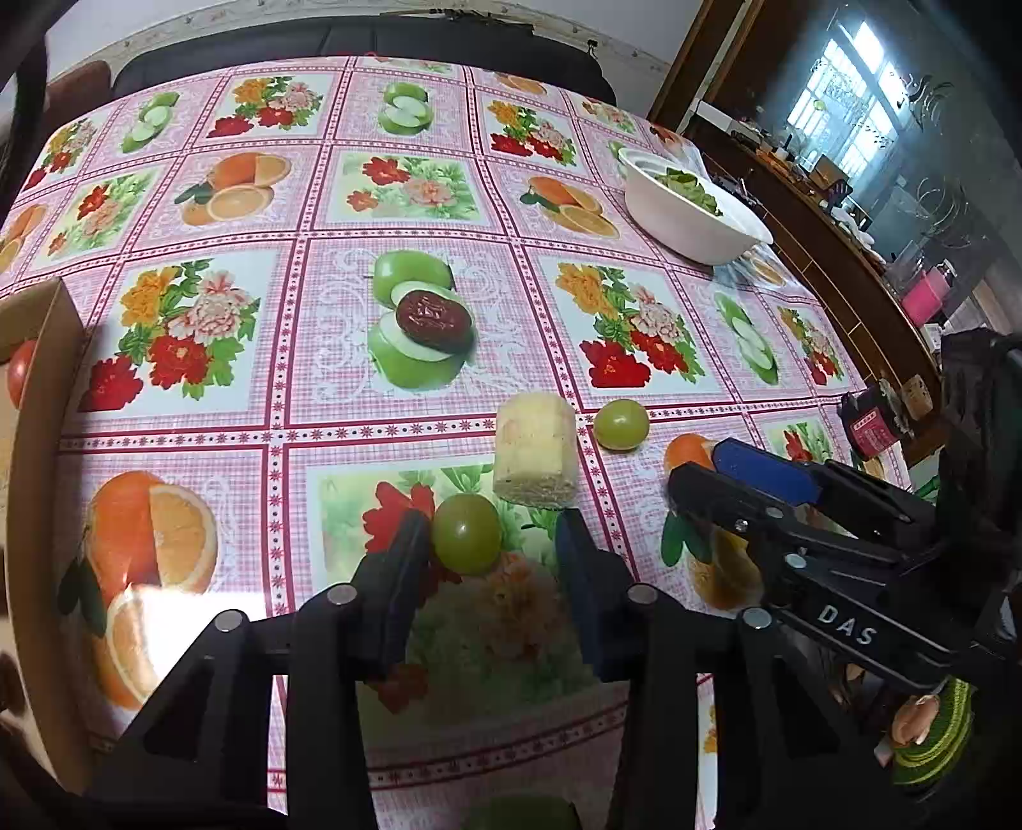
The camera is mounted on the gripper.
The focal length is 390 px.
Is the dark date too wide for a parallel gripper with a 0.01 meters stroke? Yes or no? Yes.
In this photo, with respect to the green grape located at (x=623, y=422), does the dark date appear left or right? left
